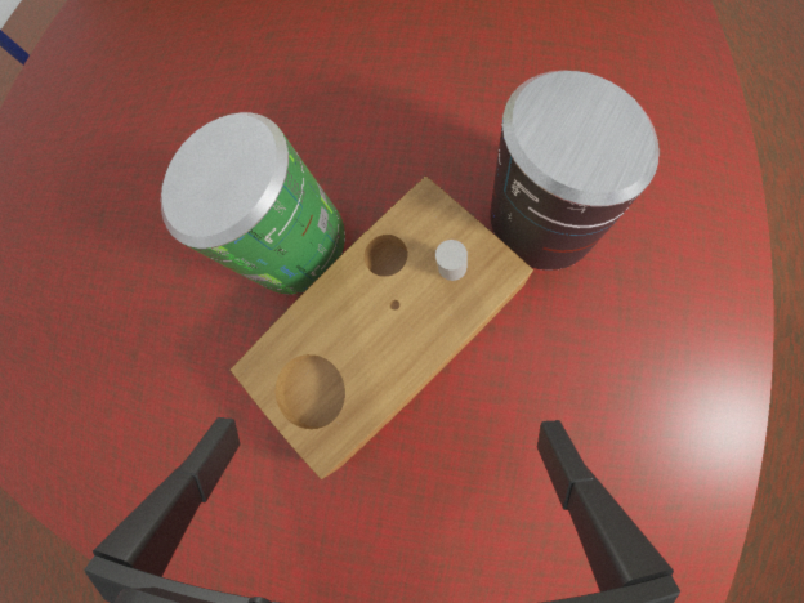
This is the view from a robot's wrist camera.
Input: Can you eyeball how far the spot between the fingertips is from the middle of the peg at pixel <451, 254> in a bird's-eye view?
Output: About 8.4 centimeters
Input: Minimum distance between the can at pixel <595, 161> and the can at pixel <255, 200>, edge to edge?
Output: About 9.7 centimeters
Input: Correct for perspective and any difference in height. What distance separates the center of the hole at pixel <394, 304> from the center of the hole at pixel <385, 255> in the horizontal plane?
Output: About 2.9 centimeters
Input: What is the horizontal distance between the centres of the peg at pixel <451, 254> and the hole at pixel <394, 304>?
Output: About 3.8 centimeters
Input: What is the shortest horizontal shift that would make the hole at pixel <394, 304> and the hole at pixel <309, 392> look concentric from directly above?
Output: About 6.8 centimeters
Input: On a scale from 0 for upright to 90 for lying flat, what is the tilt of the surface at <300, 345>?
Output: About 90 degrees
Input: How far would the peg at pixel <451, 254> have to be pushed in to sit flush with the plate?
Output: About 2.2 centimeters
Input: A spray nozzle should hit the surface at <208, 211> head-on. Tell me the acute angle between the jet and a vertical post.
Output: About 0 degrees
